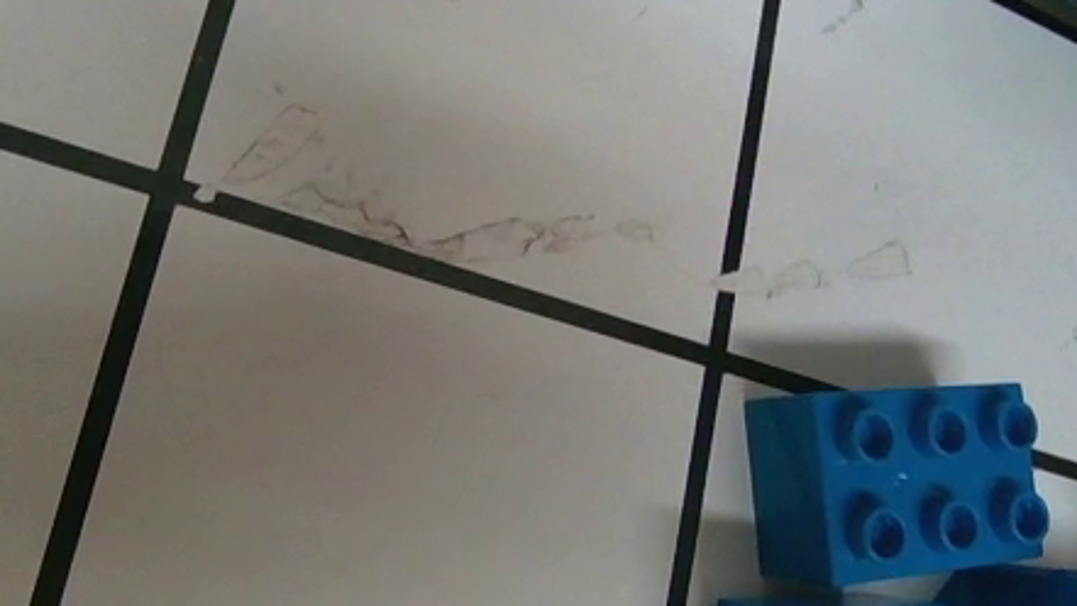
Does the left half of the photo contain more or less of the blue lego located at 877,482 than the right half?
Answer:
less
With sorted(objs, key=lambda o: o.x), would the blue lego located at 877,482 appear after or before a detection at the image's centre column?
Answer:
after
